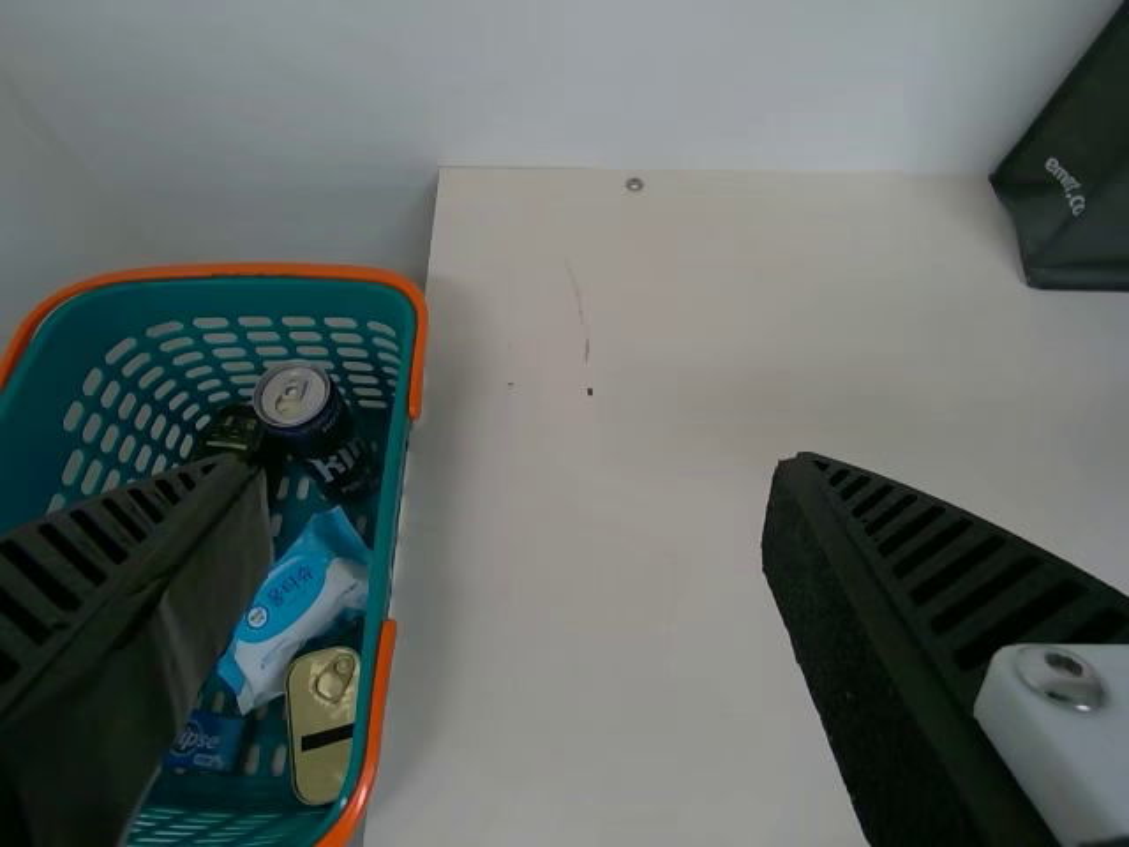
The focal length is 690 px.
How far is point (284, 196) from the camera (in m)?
0.64
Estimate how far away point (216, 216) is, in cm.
65.5
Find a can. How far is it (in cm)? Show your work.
Location: (300, 404)
Edges: (293, 453), (349, 406)
Size in the image = sqrt((349 - 293)^2 + (453 - 406)^2) = 73 px
Real size: about 5.1 cm
Depth = focal length * real size / size in the image = 690 * 5.1 / 73 = 48.2 cm
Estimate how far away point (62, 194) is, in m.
0.59
